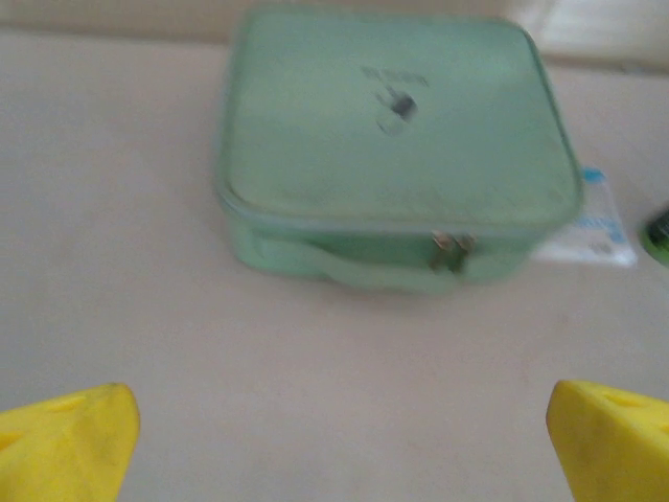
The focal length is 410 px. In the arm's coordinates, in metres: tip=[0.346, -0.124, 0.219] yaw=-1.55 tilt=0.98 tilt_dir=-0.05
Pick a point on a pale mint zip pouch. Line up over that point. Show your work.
Pale mint zip pouch: at (392, 157)
Where the gripper would land: (312, 461)
Offset right in the image ≈ 0.049 m
Offset up in the image ≈ 0.182 m
Image right, in the arm's axes = (cos(yaw), sin(yaw)) = (cos(-1.55), sin(-1.55)) = (0.021, -1.000)
Image up, in the arm's axes = (-sin(yaw), cos(yaw)) = (1.000, 0.021)
Move = offset right · image right + offset up · image up = 0.049 · (0.021, -1.000) + 0.182 · (1.000, 0.021) = (0.183, -0.045) m
Target = tip + move = (0.346, -0.124) + (0.183, -0.045) = (0.529, -0.169) m
Length of the move = √(0.183² + (-0.045)²) = 0.188 m
Lined up before the move (within 0.02 m)? 0.188 ≥ 0.02, so no
